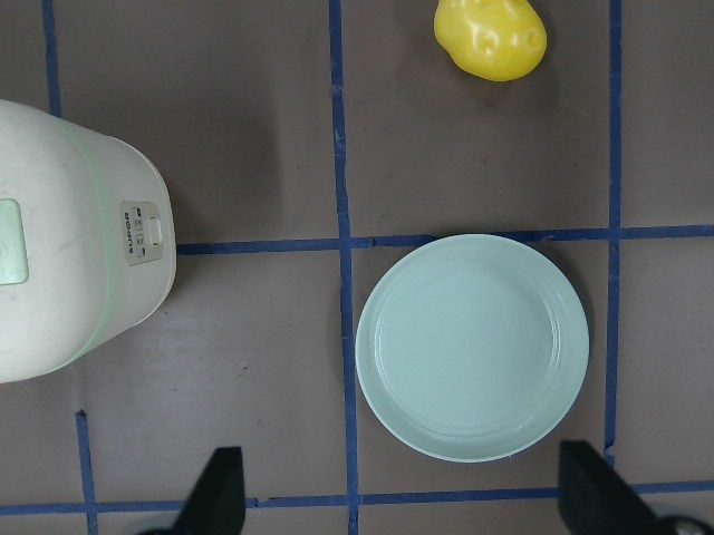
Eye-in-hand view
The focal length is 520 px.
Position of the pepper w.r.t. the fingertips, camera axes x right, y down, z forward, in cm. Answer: (9.1, -23.4, 24.0)
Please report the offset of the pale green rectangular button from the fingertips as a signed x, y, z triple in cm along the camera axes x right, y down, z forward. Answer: (-19.8, -6.4, 11.6)
